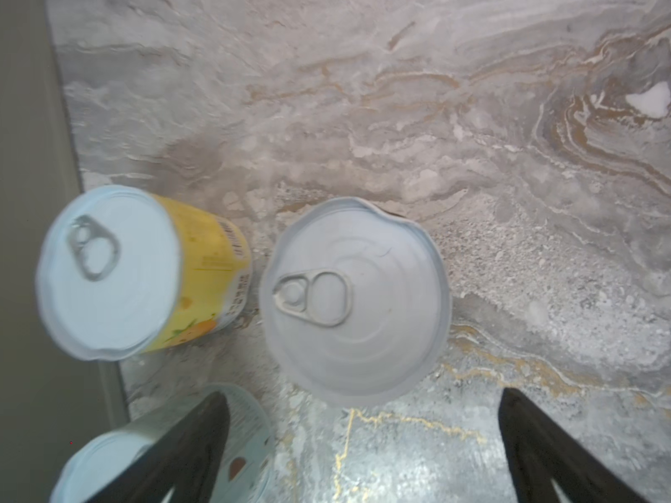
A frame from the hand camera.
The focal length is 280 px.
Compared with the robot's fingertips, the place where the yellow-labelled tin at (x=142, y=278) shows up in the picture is higher.
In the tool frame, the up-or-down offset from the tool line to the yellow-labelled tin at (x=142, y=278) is 0.7 inches up.
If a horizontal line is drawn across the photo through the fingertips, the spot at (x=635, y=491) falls below it.
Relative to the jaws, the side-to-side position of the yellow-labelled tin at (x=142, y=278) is 3.8 inches to the left.
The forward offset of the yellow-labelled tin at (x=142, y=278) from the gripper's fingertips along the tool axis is 1.9 inches.
